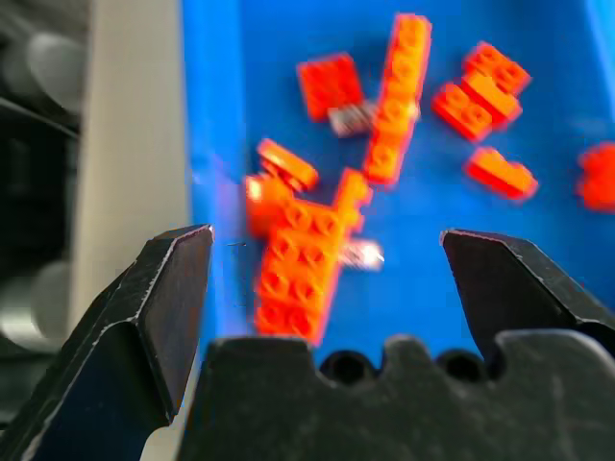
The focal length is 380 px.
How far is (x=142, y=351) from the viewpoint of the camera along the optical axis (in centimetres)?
6.0

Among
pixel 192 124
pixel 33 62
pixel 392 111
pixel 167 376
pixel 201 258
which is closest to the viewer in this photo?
pixel 167 376

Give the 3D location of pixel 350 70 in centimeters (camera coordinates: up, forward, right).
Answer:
(8.9, 21.2, 2.7)

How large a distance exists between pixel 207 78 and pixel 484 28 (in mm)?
166

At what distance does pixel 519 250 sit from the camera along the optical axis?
0.07m

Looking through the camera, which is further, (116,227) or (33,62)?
(33,62)

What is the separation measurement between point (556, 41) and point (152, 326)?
0.839ft

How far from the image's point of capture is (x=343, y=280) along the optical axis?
0.20 m

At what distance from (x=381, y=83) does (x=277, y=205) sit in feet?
0.32

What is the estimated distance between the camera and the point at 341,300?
19.3cm

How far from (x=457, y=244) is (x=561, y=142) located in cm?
15.5

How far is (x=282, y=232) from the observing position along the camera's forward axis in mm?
174

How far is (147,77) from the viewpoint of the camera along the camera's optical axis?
0.738 ft

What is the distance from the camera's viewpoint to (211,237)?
10.4cm

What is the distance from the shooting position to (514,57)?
21.4cm

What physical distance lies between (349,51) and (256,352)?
212 mm

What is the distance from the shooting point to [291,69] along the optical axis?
0.726 feet

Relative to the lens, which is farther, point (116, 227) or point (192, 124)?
point (116, 227)

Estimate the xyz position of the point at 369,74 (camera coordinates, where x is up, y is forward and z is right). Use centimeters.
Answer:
(9.0, 21.8, 3.9)

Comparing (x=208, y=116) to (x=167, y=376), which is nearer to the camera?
(x=167, y=376)

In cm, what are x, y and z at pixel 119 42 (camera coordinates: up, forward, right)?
(11.6, 23.3, -11.4)

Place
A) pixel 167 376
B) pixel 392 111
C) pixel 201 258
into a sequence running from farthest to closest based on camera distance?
pixel 392 111 > pixel 201 258 > pixel 167 376

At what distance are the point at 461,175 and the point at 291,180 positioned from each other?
0.09 metres
